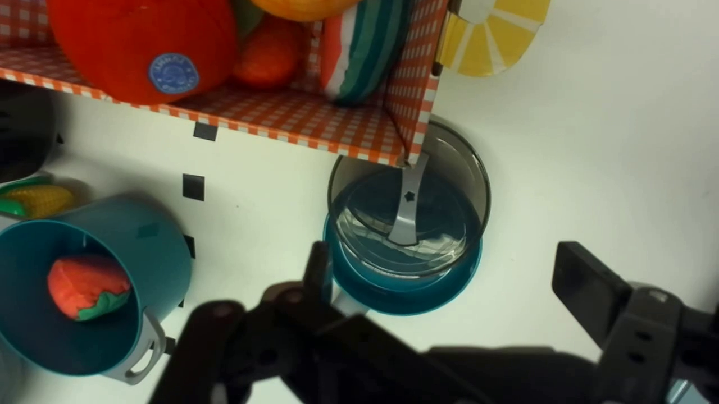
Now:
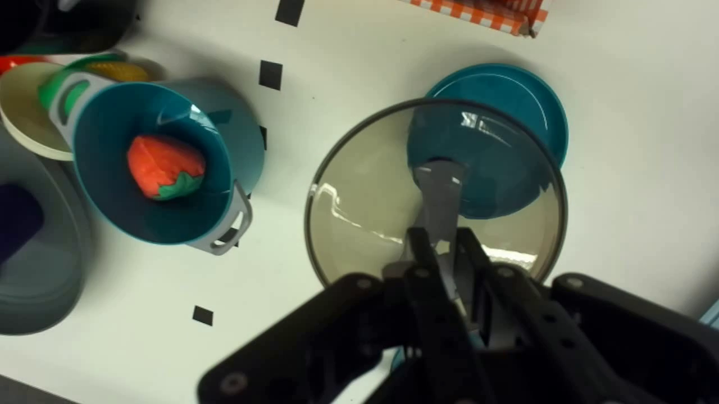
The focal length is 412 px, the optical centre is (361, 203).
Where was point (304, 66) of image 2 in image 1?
[225, 177]
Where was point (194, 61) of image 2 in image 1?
[117, 178]
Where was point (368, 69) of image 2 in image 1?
[287, 177]
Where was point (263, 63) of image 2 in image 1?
[185, 176]
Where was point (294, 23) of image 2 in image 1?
[212, 139]
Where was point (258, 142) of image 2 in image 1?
[183, 253]
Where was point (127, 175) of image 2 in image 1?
[48, 299]
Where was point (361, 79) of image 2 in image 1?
[281, 187]
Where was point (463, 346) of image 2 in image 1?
on the gripper
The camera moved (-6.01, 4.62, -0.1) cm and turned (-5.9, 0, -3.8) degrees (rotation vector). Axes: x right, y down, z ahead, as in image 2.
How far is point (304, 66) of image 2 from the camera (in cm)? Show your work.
Same point in image 1: (225, 177)
Lens distortion: small
Corrected for the turn = (225, 177) rotated by (5.9, 0, 3.8) degrees = (227, 125)
Parallax in x = 227 - 304 = -77 px
Pixels from centre = 227 - 361 = -134 px
Depth = (focal length · move right - pixels from centre · move ahead) / parallax = (412 · (-6.01) - (-134) · (-0.1)) / (-77) = (-2476.12 - 13.4) / (-77) = -2489.52 / (-77) = 32.3 cm
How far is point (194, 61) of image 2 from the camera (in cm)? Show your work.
Same point in image 1: (117, 178)
Lens distortion: small
Corrected for the turn = (117, 178) rotated by (5.9, 0, 3.8) degrees = (117, 119)
Parallax in x = 117 - 194 = -77 px
Pixels from centre = 117 - 361 = -244 px
Depth = (focal length · move right - pixels from centre · move ahead) / parallax = (412 · (-6.01) - (-244) · (-0.1)) / (-77) = (-2476.12 - 24.4) / (-77) = -2500.52 / (-77) = 32.5 cm
